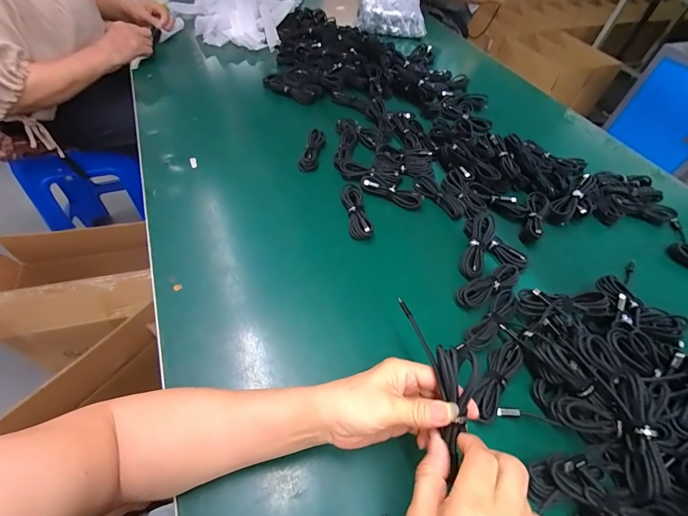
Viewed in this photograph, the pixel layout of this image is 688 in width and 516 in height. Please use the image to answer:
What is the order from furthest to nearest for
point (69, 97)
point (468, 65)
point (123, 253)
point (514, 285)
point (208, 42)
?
point (468, 65), point (123, 253), point (208, 42), point (69, 97), point (514, 285)

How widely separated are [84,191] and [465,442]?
1536 mm

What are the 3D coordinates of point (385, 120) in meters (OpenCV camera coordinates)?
(0.089, -0.295, 0.705)

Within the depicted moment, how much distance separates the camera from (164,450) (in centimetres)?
26.8

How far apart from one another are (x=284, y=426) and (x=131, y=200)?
4.688ft

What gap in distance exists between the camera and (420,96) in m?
0.762

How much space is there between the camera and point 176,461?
266 millimetres

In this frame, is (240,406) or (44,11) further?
(44,11)

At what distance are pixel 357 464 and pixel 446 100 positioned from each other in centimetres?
78.4

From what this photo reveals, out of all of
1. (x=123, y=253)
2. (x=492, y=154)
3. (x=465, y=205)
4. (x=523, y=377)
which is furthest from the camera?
(x=123, y=253)

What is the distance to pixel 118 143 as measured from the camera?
909mm

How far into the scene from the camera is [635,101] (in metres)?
1.776

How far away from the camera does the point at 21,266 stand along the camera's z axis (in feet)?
3.078

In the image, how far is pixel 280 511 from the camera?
307 mm

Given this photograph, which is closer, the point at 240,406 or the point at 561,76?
the point at 240,406

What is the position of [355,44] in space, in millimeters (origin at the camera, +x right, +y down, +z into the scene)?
(30, -558, 863)

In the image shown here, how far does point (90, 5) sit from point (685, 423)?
131.5 centimetres

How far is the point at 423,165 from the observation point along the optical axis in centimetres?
62.8

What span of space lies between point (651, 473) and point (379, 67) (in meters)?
0.865

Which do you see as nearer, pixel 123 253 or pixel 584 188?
pixel 584 188

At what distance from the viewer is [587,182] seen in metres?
0.578

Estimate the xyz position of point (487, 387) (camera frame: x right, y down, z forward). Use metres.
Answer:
(0.166, 0.149, 0.381)

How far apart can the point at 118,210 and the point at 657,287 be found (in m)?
1.704
